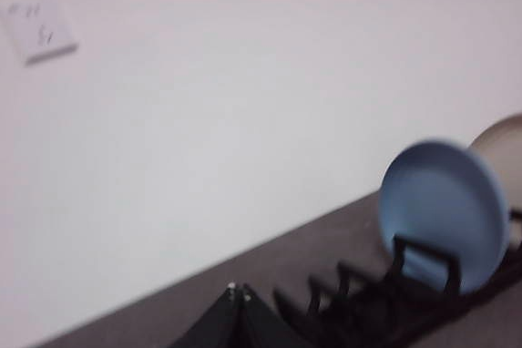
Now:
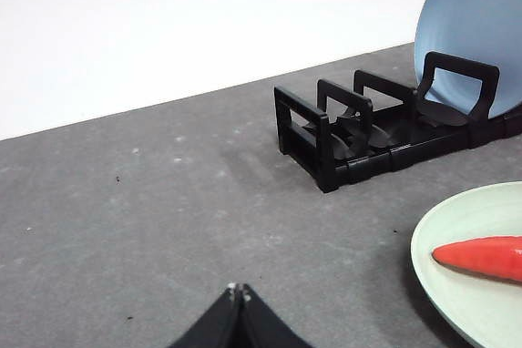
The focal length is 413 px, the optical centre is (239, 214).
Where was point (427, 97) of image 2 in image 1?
[402, 271]
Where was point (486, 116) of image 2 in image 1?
[458, 294]
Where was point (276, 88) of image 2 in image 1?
[274, 292]
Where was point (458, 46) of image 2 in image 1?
[418, 225]
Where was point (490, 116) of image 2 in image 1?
[462, 293]
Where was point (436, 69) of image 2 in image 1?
[405, 249]
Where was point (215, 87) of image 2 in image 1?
[214, 262]
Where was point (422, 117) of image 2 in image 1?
[404, 290]
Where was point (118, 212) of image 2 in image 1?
out of view
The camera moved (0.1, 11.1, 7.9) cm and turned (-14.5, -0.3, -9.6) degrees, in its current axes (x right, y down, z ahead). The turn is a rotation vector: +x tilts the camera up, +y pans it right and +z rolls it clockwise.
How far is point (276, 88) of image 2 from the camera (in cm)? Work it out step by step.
Same point in image 1: (274, 292)
Lens distortion: small
Without the rotation = (274, 292) rotated by (14.5, 0.3, 9.6) degrees = (271, 192)
Shift in y = 192 - 88 = 104 px
Pixels from centre = 192 - 214 = -22 px
Depth = (focal length × move down - pixels from centre × move ahead) / shift = (413 × 11.1 - (-22) × 7.9) / 104 = (4584.3 - (-173.8)) / 104 = 4758.1 / 104 = 45.8 cm
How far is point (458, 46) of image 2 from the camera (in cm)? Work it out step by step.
Same point in image 1: (418, 225)
Lens distortion: small
Without the rotation = (418, 225) rotated by (14.5, 0.3, 9.6) degrees = (428, 150)
Shift in y = 150 - 46 = 104 px
Pixels from centre = 150 - 214 = -64 px
Depth = (focal length × move down - pixels from centre × move ahead) / shift = (413 × 11.1 - (-64) × 7.9) / 104 = (4584.3 - (-505.6)) / 104 = 5089.9 / 104 = 48.9 cm
